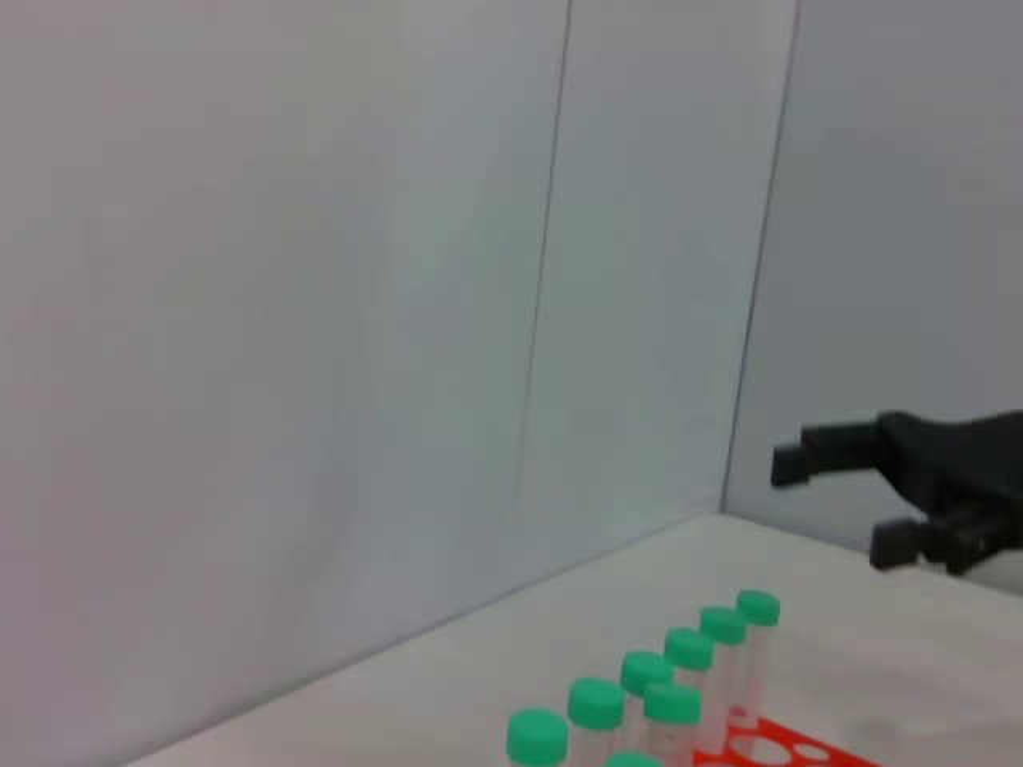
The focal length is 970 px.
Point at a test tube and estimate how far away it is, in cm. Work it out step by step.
Location: (537, 734)
Endpoints: (507, 738), (568, 738)
Apparent size = 568 - 507 = 61 px
Real size ≈ 2.0 cm
Depth = focal length × real size / apparent size = 970 × 2.0 / 61 = 31.8 cm
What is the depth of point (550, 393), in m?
0.751
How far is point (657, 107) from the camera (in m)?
0.805
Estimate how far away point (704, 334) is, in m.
0.960
